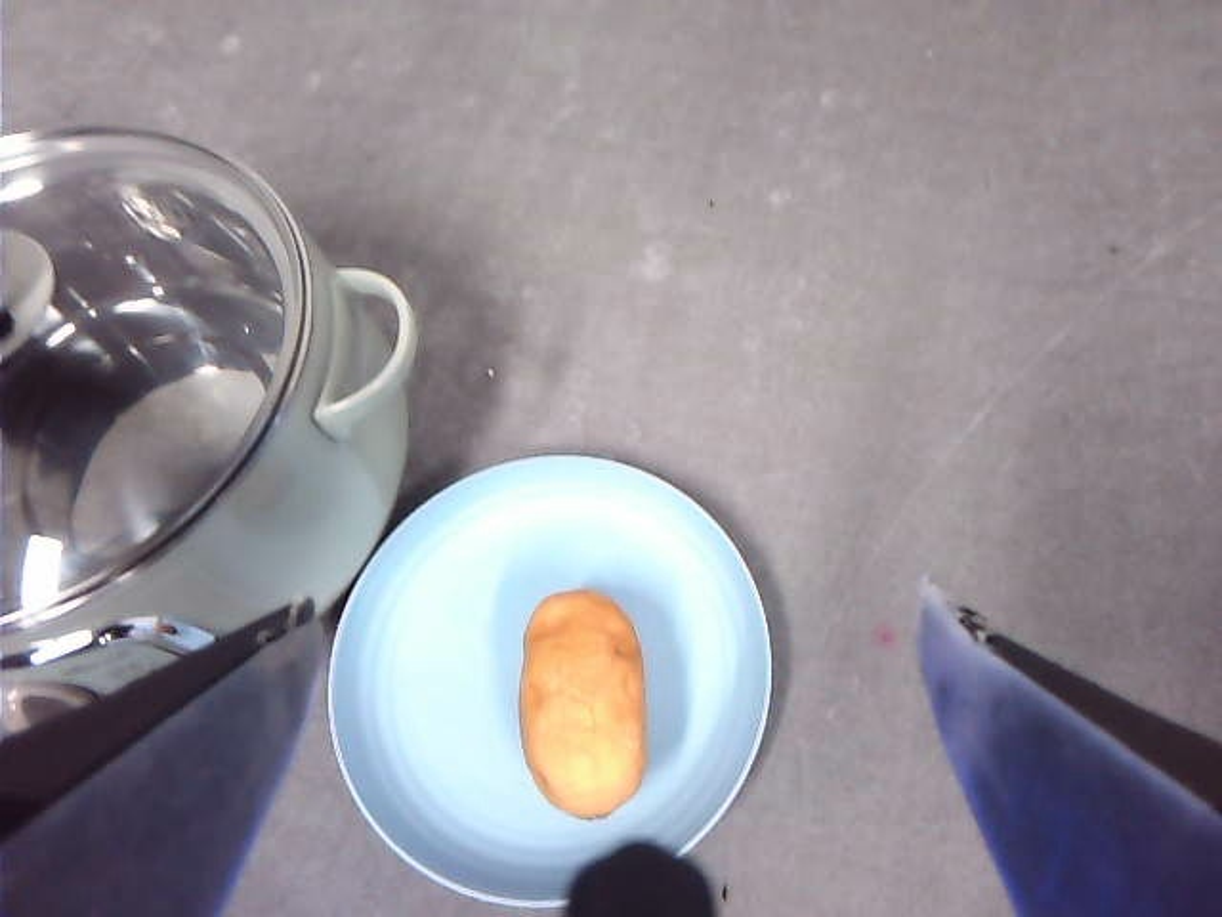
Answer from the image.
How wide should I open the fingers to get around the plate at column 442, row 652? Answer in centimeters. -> It's about 20.0 centimeters across.
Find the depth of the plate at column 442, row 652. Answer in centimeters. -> It's roughly 41.4 centimeters from the lens.
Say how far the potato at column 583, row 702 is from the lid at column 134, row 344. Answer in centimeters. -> approx 31.0 centimeters
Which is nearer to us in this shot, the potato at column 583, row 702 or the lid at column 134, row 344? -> That's the potato.
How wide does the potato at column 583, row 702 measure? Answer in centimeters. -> My estimate is 5.2 centimeters.
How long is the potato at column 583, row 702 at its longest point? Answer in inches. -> Maybe 3.6 inches.
